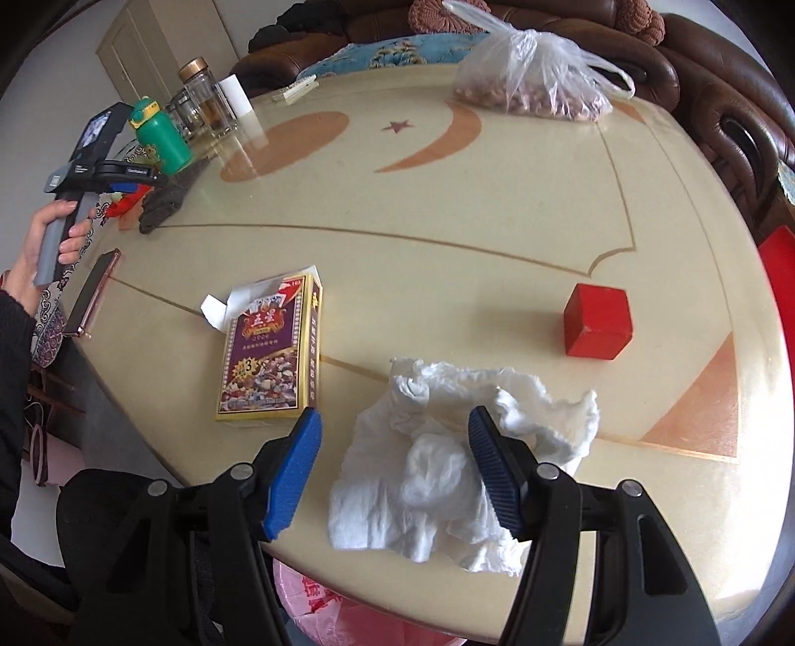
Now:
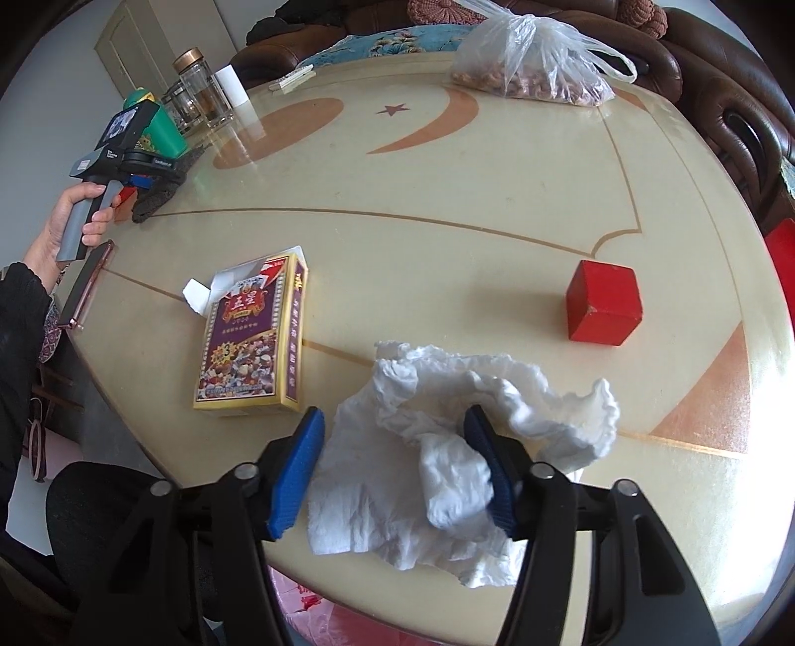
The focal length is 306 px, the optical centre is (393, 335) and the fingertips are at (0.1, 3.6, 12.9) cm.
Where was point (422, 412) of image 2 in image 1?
[432, 417]
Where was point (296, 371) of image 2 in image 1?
[315, 385]
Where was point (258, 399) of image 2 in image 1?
[281, 412]
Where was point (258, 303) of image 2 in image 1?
[278, 321]
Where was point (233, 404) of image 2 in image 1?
[256, 416]
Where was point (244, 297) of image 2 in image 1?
[263, 315]
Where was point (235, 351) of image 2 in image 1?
[257, 366]
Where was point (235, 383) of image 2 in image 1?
[258, 397]
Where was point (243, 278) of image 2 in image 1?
[260, 295]
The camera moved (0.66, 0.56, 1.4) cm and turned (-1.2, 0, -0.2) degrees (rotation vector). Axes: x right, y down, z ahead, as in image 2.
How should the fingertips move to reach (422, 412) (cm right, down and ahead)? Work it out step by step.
Match in image 1: (432, 417)
Lens distortion: too large to triangulate
Depth ~ 10.7 cm
Right of the camera = (x - centre x) * depth / focal length = (422 - 393) * 10.7 / 306 = 1.0 cm
Down from the camera = (y - centre y) * depth / focal length = (412 - 335) * 10.7 / 306 = 2.7 cm
From the fingertips = (right, down, depth) - fingertips = (1.0, 2.7, 10.7) - (0.1, 3.6, 12.9) = (0.9, -0.9, -2.2) cm
If I closed now, would that point be between the fingertips? maybe
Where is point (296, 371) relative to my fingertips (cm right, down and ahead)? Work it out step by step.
Match in image 1: (315, 385)
Lens distortion: too large to triangulate
Depth ~ 14.9 cm
Right of the camera ~ -4.9 cm
Down from the camera ~ 1.8 cm
From the fingertips = (right, down, depth) - fingertips = (-4.9, 1.8, 14.9) - (0.1, 3.6, 12.9) = (-5.0, -1.8, 2.0) cm
If I closed now, would that point be between the fingertips? no
